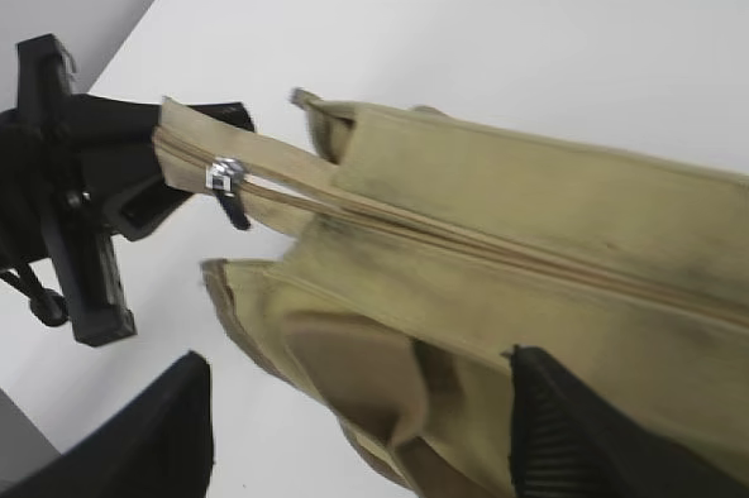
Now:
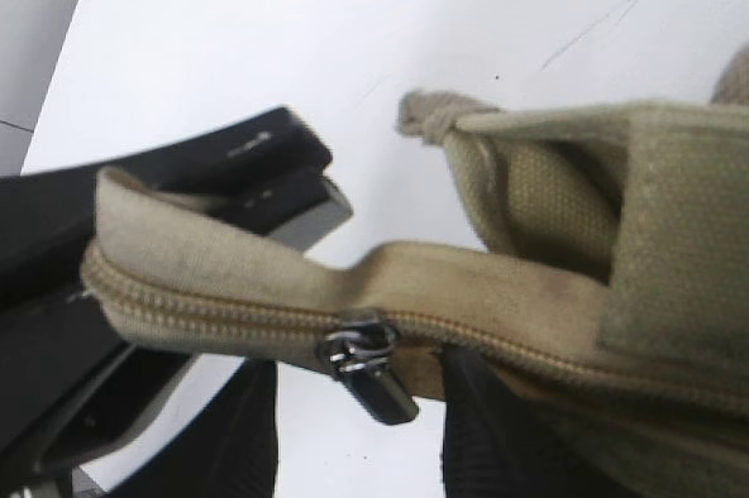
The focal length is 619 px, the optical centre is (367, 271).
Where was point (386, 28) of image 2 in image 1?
hidden
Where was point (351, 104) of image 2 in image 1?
hidden
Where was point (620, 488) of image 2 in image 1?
on the gripper
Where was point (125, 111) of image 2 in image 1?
hidden
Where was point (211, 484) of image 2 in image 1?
on the gripper
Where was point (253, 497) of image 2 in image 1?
on the gripper
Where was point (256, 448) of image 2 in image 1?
on the gripper
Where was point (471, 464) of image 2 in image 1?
on the gripper
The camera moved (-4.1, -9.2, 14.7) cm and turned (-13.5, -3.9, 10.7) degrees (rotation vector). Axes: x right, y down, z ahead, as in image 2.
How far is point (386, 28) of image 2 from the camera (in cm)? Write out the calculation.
In image 1: hidden, so can't triangulate
Depth: about 31.7 cm
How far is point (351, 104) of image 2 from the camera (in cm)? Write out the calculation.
In image 1: hidden, so can't triangulate
Depth: about 32.6 cm
